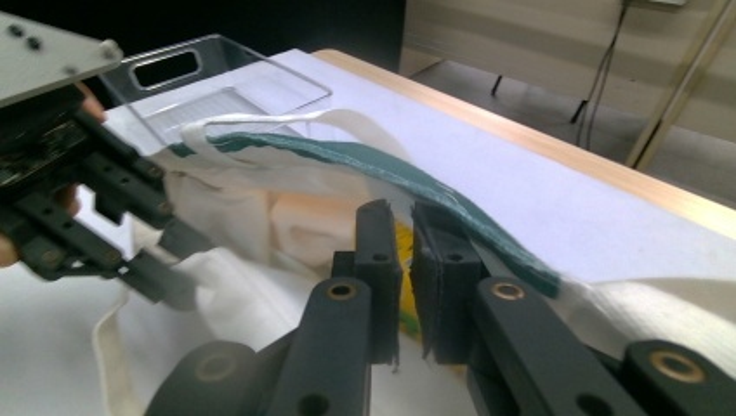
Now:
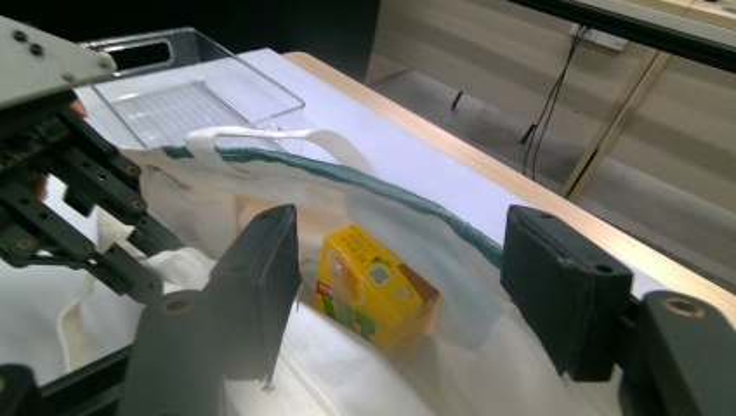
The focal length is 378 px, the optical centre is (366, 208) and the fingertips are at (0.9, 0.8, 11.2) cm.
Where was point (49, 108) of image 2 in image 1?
[56, 108]
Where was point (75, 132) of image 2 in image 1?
[93, 136]
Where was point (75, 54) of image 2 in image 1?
[77, 46]
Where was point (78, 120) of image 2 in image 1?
[95, 123]
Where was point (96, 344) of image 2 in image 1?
[139, 354]
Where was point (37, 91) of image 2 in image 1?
[37, 87]
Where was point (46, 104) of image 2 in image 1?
[51, 103]
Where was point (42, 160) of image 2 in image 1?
[64, 168]
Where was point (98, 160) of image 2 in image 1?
[120, 164]
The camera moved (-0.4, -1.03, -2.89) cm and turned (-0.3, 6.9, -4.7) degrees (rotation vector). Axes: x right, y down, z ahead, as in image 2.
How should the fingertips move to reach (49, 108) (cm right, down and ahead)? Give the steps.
Same point in image 1: (56, 108)
Lens distortion: small
Corrected for the turn = (56, 108) rotated by (0.3, -6.9, 4.7) degrees = (-19, 64)
Parallax in x = -19 - 49 = -68 px
Pixels from centre = -19 - 366 = -385 px
Depth = (focal length * move right - pixels from centre * move ahead) / parallax = (378 * (-0.4) - (-385) * (-2.89)) / (-68) = (-151.2 - 1112.65) / (-68) = -1263.85 / (-68) = 18.6 cm
Right of the camera: about -15.8 cm
Down from the camera: about -5.0 cm
Offset = (right, down, depth) - fingertips = (-15.8, -5.0, 18.6) - (0.9, 0.8, 11.2) = (-16.7, -5.8, 7.4) cm
Between the fingers? no
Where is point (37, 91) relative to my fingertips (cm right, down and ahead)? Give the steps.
Same point in image 1: (37, 87)
Lens distortion: small
Corrected for the turn = (37, 87) rotated by (0.3, -6.9, 4.7) degrees = (-40, 38)
Parallax in x = -40 - 37 = -77 px
Pixels from centre = -40 - 366 = -406 px
Depth = (focal length * move right - pixels from centre * move ahead) / parallax = (378 * (-0.4) - (-406) * (-2.89)) / (-77) = (-151.2 - 1173.34) / (-77) = -1324.54 / (-77) = 17.2 cm
Right of the camera: about -15.1 cm
Down from the camera: about -5.4 cm
Offset = (right, down, depth) - fingertips = (-15.1, -5.4, 17.2) - (0.9, 0.8, 11.2) = (-16.0, -6.2, 6.0) cm
Between the fingers? no
